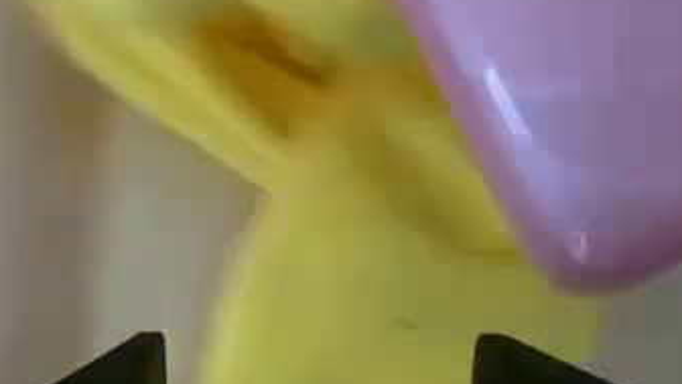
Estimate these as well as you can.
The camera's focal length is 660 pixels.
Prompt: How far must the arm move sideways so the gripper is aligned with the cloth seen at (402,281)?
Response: right: 28 mm

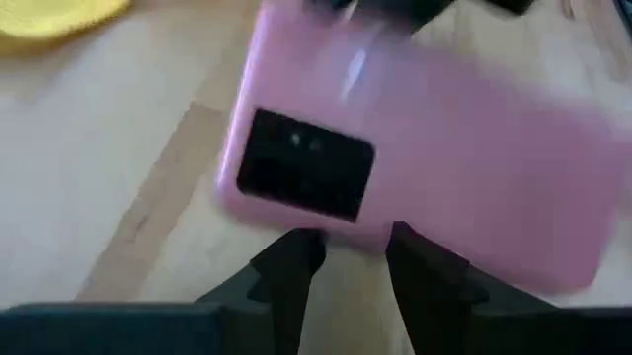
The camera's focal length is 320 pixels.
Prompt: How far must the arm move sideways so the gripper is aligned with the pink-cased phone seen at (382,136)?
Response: right: 11 mm

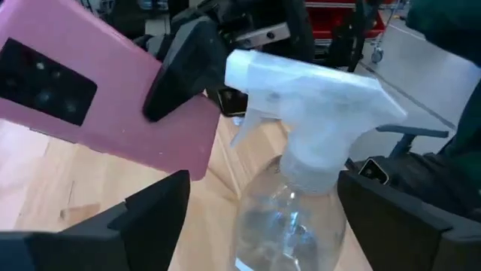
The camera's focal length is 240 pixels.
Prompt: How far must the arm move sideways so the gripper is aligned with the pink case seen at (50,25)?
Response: left: 110 mm

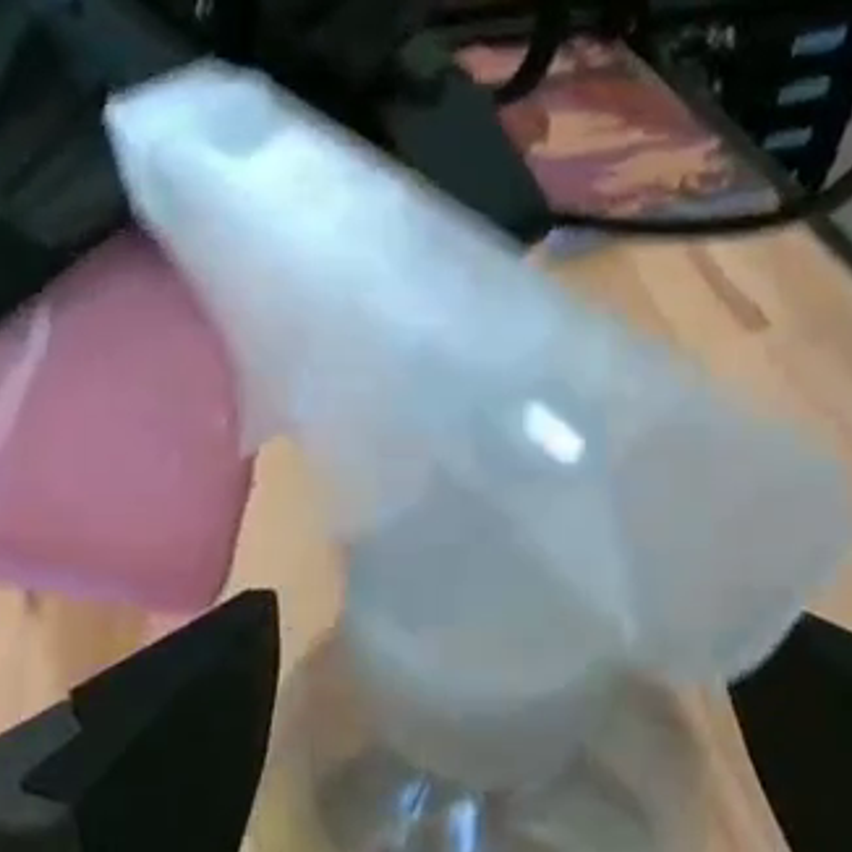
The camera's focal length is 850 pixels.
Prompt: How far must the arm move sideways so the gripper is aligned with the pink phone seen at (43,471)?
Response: left: 82 mm

